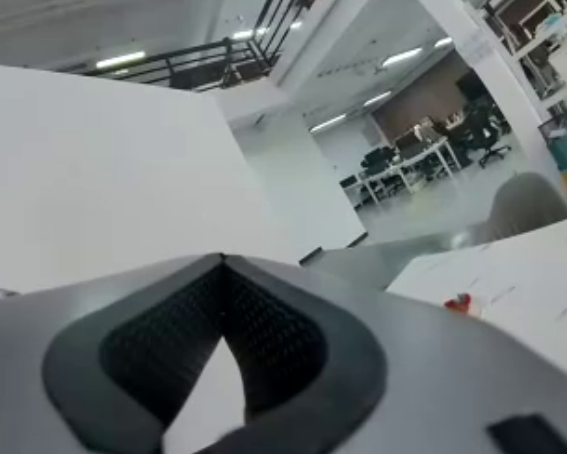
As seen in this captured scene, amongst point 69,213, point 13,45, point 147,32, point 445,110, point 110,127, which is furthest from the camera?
point 445,110

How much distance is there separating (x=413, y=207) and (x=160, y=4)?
6.738m

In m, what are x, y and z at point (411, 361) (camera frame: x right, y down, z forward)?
(0.041, 0.045, 0.092)

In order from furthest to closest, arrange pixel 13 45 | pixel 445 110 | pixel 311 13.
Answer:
pixel 445 110, pixel 13 45, pixel 311 13

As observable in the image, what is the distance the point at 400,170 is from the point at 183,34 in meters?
6.227

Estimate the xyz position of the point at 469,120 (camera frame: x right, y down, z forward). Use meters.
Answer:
(3.581, -1.721, 4.708)

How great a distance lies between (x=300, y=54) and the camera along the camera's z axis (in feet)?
10.081

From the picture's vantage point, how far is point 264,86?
363.8cm

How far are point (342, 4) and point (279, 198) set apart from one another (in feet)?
10.681

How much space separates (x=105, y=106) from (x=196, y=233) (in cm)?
91.5

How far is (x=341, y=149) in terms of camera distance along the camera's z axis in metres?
6.420

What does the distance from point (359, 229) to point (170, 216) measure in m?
4.434

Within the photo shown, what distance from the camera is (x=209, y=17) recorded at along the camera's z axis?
173.66 inches

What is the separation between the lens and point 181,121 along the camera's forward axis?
1583mm

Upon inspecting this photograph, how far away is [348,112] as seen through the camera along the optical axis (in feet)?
20.478

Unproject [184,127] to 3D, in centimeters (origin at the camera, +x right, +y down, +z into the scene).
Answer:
(-60.9, -59.4, 159.0)

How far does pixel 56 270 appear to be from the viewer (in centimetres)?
104.1

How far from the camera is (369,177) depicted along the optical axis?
256.83 inches

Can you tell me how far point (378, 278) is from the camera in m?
2.905

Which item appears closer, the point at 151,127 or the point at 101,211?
the point at 101,211

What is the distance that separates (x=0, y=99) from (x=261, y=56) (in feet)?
12.531

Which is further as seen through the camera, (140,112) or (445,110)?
(445,110)

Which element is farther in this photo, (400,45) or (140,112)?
(400,45)
